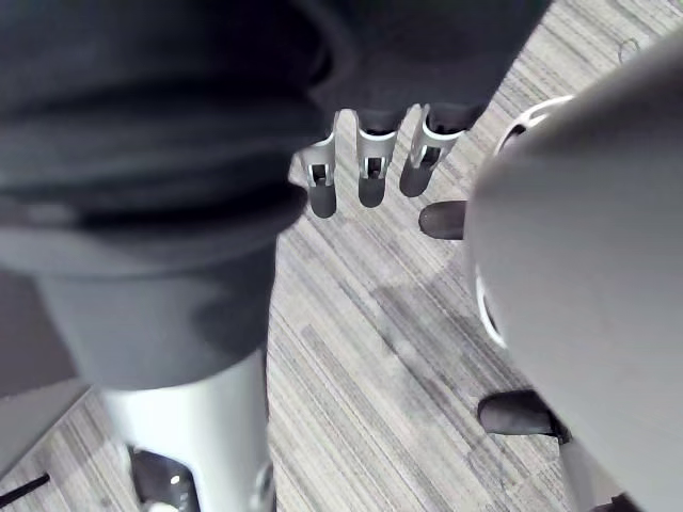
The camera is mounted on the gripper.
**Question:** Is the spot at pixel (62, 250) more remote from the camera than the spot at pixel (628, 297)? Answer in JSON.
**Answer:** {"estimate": false}

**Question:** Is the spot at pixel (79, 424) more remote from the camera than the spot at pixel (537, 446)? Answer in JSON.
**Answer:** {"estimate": true}

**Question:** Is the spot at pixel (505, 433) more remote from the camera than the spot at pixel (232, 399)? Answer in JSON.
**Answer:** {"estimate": true}

